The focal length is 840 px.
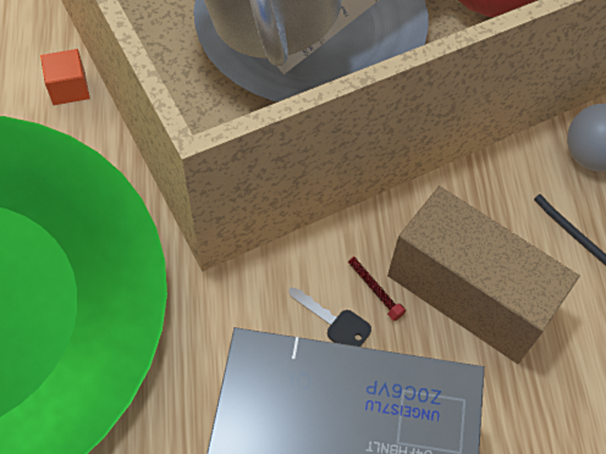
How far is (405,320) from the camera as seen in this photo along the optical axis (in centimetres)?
48.5

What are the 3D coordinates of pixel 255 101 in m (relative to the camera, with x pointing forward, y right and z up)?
(0.554, -0.031, 0.082)

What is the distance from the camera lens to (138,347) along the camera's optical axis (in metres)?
0.45

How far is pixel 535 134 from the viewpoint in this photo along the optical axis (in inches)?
21.73

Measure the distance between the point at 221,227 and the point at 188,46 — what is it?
16.8cm

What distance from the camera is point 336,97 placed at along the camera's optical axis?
1.350 feet

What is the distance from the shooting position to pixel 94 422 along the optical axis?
0.43 meters

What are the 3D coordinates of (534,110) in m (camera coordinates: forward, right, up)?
(0.536, 0.149, 0.075)

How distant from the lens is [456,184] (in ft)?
1.74

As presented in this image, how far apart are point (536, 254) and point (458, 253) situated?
43mm

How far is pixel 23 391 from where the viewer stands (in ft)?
1.49

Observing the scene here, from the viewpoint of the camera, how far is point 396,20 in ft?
1.90
